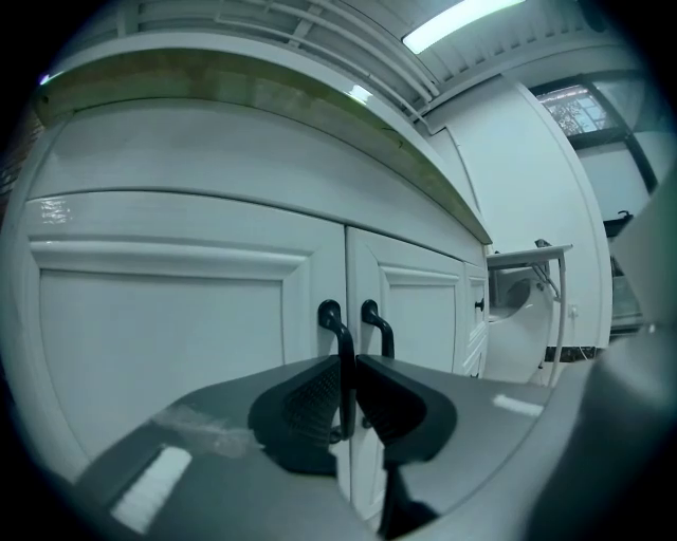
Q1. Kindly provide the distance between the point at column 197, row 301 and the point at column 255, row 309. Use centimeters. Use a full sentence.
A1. The distance of the point at column 197, row 301 from the point at column 255, row 309 is about 4.2 cm.

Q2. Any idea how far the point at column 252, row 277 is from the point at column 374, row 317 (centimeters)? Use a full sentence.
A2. The estimated distance from the point at column 374, row 317 to the point at column 252, row 277 is 9.7 cm.

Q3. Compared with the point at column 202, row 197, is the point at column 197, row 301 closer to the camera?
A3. No.

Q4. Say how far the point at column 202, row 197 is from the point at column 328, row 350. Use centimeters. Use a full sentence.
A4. The direct distance between the point at column 202, row 197 and the point at column 328, row 350 works out to 12.8 cm.

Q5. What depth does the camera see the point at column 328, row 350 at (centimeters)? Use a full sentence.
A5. The distance from the camera to the point at column 328, row 350 comes out to 11.2 cm.

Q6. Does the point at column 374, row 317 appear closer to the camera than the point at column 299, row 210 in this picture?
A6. No.

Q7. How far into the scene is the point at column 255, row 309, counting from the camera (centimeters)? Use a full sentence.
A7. Relative to the camera, the point at column 255, row 309 sits at a depth of 10.1 cm.

